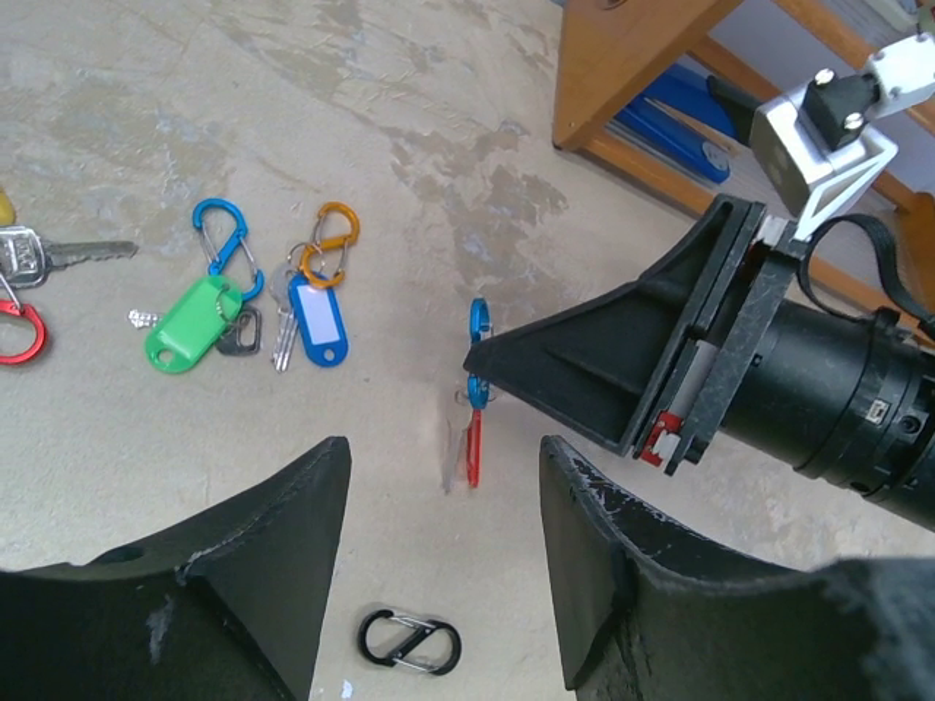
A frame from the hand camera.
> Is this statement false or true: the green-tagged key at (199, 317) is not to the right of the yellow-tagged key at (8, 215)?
False
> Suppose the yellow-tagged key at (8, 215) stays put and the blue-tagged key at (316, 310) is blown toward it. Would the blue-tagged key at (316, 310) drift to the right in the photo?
No
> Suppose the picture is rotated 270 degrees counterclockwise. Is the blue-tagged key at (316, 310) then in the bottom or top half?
Top
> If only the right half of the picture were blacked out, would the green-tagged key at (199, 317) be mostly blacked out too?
No
